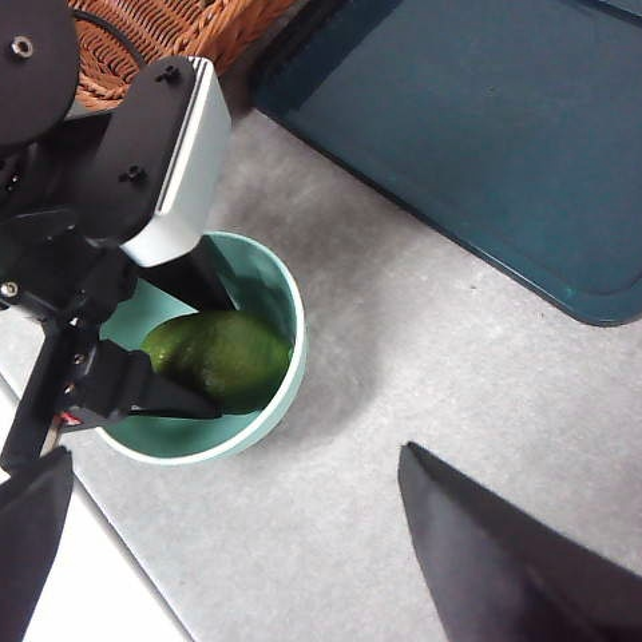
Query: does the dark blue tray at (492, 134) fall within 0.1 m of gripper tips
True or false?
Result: false
